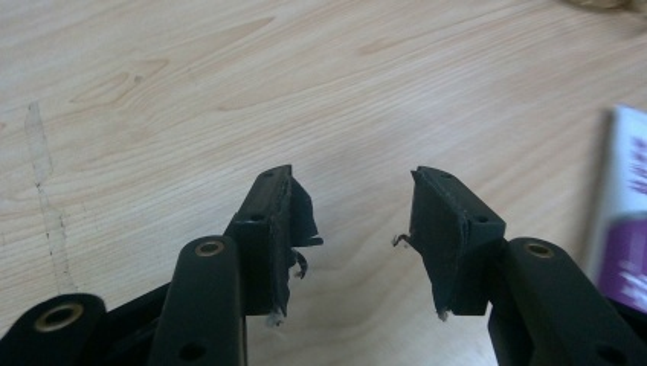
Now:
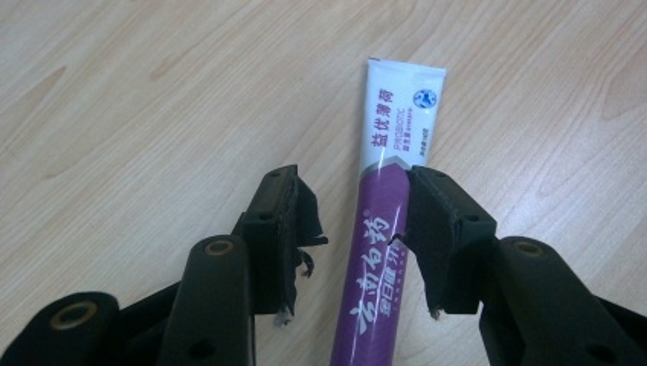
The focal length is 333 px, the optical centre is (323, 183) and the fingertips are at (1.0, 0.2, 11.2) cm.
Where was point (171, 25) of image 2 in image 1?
[392, 13]
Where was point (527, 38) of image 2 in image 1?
out of view
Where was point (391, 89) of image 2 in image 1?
[644, 139]
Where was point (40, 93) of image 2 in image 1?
[241, 33]
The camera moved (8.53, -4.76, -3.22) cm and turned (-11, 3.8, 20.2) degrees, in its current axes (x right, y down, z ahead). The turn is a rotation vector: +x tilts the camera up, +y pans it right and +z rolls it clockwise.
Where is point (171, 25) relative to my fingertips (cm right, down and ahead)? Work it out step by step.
Same point in image 1: (392, 13)
Lens distortion: small
Corrected for the turn = (392, 13) rotated by (11, -3.8, -20.2) degrees = (295, -87)
Disparity in x = 295 − 171 = 124 px
Pixels from centre = 295 − 323 = -28 px
Depth = (focal length × move right − pixels from centre × move ahead) / disparity = (333 × 8.53 − (-28) × (-3.22)) / 124 = (2840.49 − 90.16) / 124 = 2750.33 / 124 = 22.2 cm
Right of the camera ≈ -10.3 cm
Down from the camera ≈ -10.7 cm
From the fingertips = (right, down, depth) − fingertips = (-10.3, -10.7, 22.2) − (1.0, 0.2, 11.2) = (-11.3, -10.9, 11.0) cm
Would the fingertips close on that exact spot? no
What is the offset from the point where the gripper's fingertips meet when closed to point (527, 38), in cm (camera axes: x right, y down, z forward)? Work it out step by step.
Same point in image 1: out of view, so can't triangulate
Depth ≈ 19.8 cm
Right of the camera ≈ 12.3 cm
Down from the camera ≈ -8.7 cm
From the fingertips = (right, down, depth) − fingertips = (12.3, -8.7, 19.8) − (1.0, 0.2, 11.2) = (11.3, -8.9, 8.6) cm
Would the fingertips close on that exact spot? no
